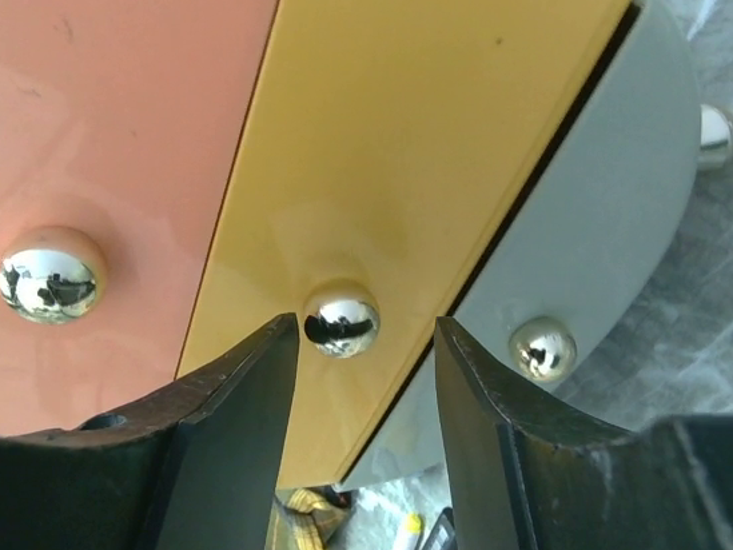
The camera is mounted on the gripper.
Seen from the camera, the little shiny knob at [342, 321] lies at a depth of 15 cm.
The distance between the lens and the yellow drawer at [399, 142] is 13 cm.
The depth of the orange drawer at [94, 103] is 11 cm.
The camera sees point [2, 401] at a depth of 16 cm.
